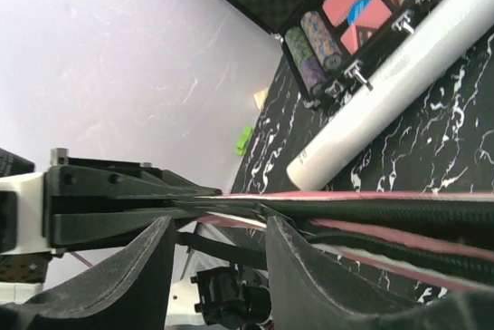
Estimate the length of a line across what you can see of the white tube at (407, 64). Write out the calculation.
Physical size ≈ 6.4 cm
Endpoints: (395, 51), (428, 86)
Size in the image = √((428 − 395)² + (86 − 51)²) = 48 px
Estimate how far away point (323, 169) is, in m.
0.604
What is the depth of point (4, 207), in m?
0.256
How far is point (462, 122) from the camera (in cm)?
48.4
